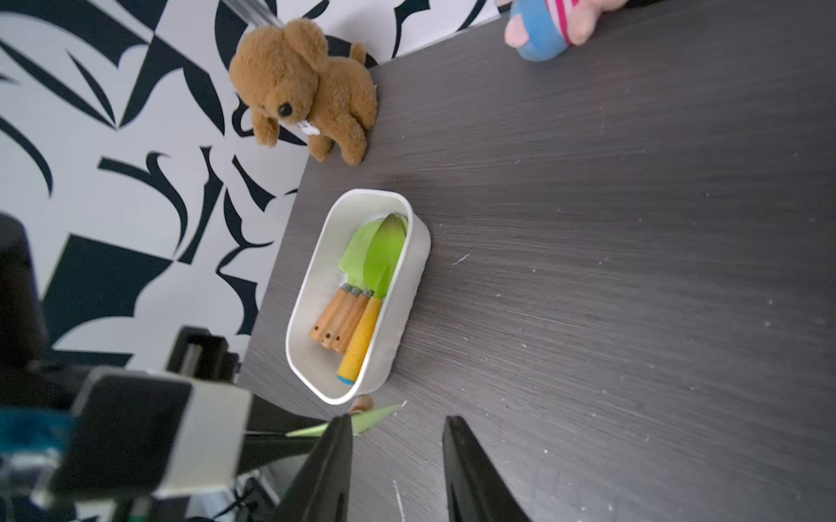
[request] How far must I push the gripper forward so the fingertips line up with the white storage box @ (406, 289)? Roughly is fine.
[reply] 23 centimeters along the approach axis.
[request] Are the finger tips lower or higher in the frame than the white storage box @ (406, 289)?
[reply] The finger tips are lower in the frame.
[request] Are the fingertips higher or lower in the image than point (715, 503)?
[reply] In the image, the fingertips appear higher than point (715, 503).
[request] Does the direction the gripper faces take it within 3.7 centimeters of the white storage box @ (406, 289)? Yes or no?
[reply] No
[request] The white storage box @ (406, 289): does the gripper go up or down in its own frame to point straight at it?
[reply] Go down.
